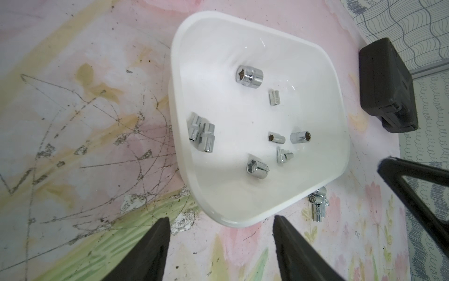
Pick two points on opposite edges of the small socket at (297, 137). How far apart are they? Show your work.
Real span ≈ 3.1 cm
Opposite edges: (290, 138), (310, 136)
Apparent span = √((310 − 290)² + (138 − 136)²) = 20 px
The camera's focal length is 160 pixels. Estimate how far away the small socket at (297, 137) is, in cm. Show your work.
Distance = focal length × real span / apparent span = 160 × 3.1 / 20 = 24.8 cm
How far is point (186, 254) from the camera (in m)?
0.16
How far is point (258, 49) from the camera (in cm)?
18.8
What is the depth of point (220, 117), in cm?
19.4
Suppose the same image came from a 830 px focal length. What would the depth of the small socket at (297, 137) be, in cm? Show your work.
Distance = focal length × real span / apparent span = 830 × 3.1 / 20 = 128.7 cm
